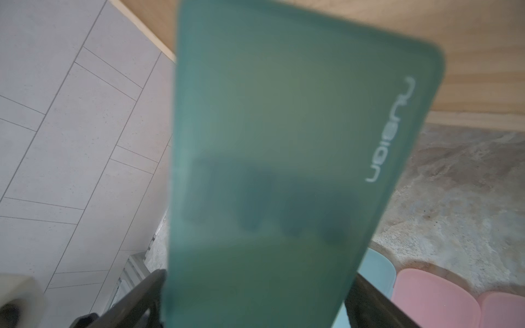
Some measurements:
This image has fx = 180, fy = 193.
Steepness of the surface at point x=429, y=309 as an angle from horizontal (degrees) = 3
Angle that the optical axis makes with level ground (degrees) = 53
